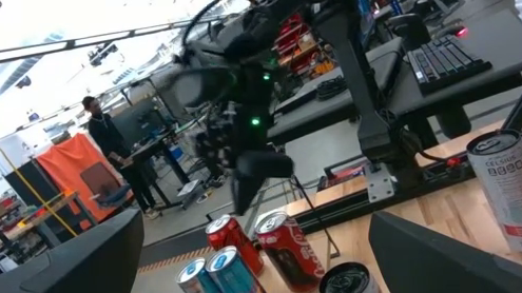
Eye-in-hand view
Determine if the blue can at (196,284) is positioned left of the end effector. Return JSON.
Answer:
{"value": true}
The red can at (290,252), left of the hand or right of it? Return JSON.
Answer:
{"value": "right"}
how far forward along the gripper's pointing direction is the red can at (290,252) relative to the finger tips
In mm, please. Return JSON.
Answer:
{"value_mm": 333}
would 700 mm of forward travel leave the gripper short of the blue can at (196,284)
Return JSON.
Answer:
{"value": false}
